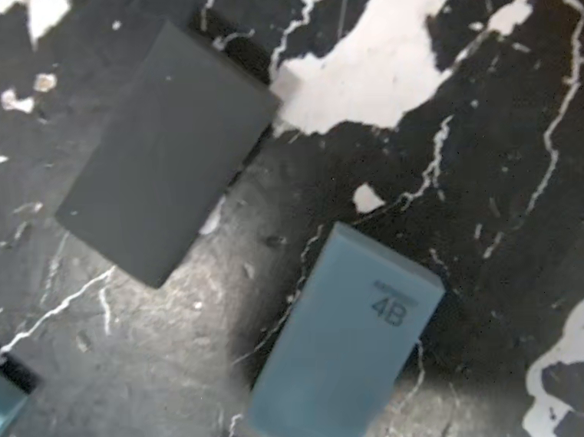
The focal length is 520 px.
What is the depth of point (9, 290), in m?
0.115
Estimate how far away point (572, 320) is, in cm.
11.2
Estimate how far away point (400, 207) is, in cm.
10.9
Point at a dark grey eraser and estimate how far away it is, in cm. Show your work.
Position in the image: (193, 115)
Endpoints: (101, 254), (227, 58)
Apparent span = sqrt((227 - 101)^2 + (254 - 58)^2) = 233 px
Physical span: about 4.4 cm
Distance = focal length * physical span / apparent span = 520 * 4.4 / 233 = 9.8 cm
